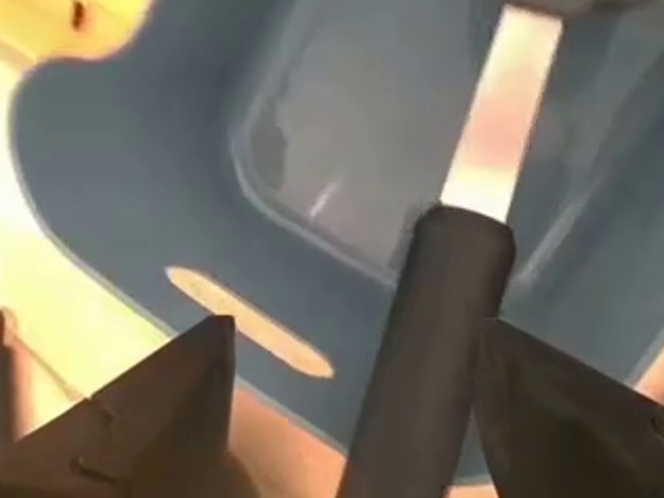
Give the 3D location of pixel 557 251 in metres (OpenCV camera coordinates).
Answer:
(0.085, 0.001, 0.262)

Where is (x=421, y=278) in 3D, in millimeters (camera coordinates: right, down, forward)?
(21, 7, 162)

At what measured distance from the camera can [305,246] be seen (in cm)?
29.0

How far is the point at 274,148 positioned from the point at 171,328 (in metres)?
0.134

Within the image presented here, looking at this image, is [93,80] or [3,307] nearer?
[93,80]

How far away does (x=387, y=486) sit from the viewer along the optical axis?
0.496 feet

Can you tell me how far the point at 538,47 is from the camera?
0.175 m

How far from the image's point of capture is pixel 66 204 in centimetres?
19.7

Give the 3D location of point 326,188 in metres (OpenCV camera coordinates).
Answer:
(-0.003, -0.026, 0.291)

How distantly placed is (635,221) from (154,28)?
0.171 m

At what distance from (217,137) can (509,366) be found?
0.731ft

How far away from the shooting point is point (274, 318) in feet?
0.693

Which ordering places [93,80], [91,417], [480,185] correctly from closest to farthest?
[91,417], [480,185], [93,80]

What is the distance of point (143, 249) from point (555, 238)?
0.154 metres

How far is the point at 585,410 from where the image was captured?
7.6 centimetres

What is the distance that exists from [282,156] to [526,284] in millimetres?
115

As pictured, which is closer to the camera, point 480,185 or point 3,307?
point 480,185

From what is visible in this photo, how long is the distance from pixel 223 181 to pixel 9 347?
151mm

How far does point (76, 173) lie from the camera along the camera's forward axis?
20.6cm

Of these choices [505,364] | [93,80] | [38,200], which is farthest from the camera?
[93,80]

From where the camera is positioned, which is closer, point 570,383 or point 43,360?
point 570,383

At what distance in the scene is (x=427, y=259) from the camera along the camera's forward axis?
163mm

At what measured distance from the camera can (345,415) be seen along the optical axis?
17.7 centimetres
